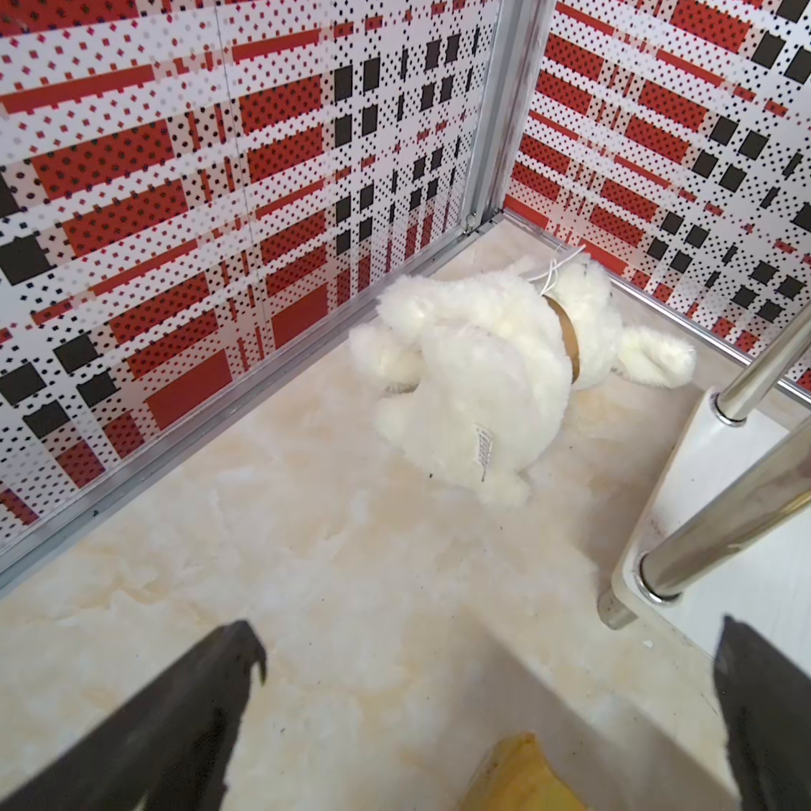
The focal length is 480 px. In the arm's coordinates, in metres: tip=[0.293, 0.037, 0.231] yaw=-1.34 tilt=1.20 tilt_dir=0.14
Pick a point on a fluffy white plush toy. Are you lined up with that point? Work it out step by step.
Fluffy white plush toy: at (482, 349)
Going straight down, the gripper lands at: (382, 760)
Gap right in the image ≈ 0.029 m
Gap up in the image ≈ 0.183 m
Image right, in the arm's axes = (cos(yaw), sin(yaw)) = (cos(-1.34), sin(-1.34)) = (0.229, -0.973)
Image up, in the arm's axes = (-sin(yaw), cos(yaw)) = (0.973, 0.229)
Move = gap right × image right + gap up × image up = 0.029 × (0.229, -0.973) + 0.183 × (0.973, 0.229) = (0.185, 0.014) m
Goal = tip + move = (0.293, 0.037) + (0.185, 0.014) = (0.478, 0.051) m
Length of the move = √(0.185² + 0.014²) = 0.186 m
Lined up (within 0.02 m)? 0.186 ≥ 0.02, so no
